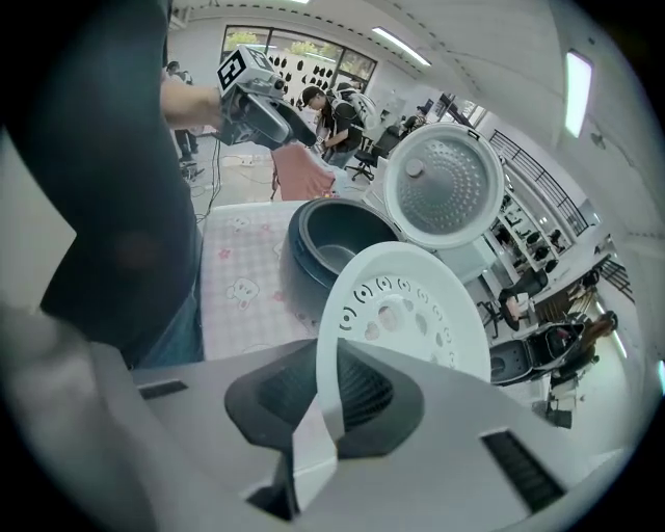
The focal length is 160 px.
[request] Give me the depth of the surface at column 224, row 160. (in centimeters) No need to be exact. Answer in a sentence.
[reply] The surface at column 224, row 160 has a depth from the camera of 203 centimeters.
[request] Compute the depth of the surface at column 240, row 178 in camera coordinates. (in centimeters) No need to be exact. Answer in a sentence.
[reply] The distance from the camera to the surface at column 240, row 178 is 188 centimeters.
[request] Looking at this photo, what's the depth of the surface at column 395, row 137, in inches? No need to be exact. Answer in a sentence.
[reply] The surface at column 395, row 137 lies at roughly 91 inches from the camera.
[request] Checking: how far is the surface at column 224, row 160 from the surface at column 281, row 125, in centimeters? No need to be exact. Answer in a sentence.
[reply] The surface at column 281, row 125 lies at a distance from the surface at column 224, row 160 of about 297 centimeters.
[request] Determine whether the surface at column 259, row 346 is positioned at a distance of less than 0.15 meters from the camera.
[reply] No.
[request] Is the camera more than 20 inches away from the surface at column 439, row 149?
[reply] No.
